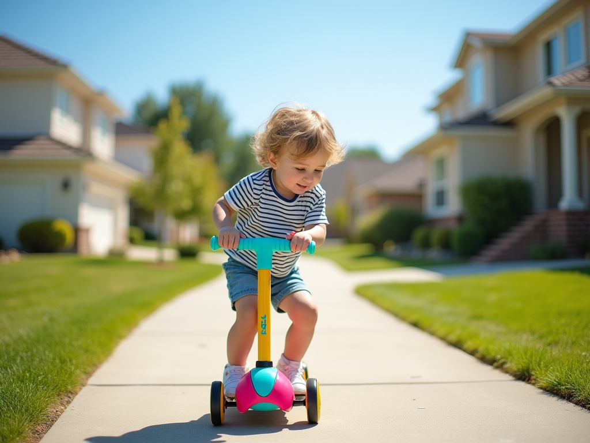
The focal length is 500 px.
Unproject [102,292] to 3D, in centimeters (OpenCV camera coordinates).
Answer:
(-305, 112, 794)

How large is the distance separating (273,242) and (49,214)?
16118 mm

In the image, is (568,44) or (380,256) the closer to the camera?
(568,44)

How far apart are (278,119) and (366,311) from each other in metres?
4.20

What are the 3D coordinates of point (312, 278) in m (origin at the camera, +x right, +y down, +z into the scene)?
(0.39, 1.27, 11.05)

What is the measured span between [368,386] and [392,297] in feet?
13.4

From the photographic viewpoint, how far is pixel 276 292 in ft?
9.70

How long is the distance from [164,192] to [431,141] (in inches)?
342

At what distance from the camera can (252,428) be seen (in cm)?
249

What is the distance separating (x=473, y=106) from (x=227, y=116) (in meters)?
34.9

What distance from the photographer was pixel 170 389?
3.15m

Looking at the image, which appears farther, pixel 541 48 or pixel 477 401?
pixel 541 48

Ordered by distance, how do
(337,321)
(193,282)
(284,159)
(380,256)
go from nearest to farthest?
(284,159) < (337,321) < (193,282) < (380,256)

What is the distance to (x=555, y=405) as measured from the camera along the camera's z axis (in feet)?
8.80

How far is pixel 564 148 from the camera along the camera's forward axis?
11.7 metres

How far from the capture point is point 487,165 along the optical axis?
48.7 ft

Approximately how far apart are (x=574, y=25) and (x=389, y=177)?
582 inches

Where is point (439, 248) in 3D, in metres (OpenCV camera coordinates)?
(4.28, 0.79, 14.76)

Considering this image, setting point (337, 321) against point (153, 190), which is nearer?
point (337, 321)

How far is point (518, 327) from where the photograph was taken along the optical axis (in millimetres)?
4605

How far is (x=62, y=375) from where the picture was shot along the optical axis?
3.06 metres

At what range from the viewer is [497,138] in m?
14.8

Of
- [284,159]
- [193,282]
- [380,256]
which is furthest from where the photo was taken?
[380,256]
